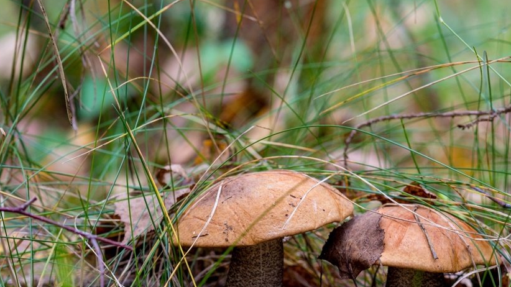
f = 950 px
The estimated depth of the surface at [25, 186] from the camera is 50.7 centimeters.
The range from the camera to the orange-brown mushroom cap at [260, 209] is 41.1 centimeters.
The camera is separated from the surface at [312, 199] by 41.7 centimeters.
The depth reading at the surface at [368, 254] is 42.0 centimeters.
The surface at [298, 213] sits 40.9 centimeters from the camera.
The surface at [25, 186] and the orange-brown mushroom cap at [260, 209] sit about 16.5 centimeters from each other.
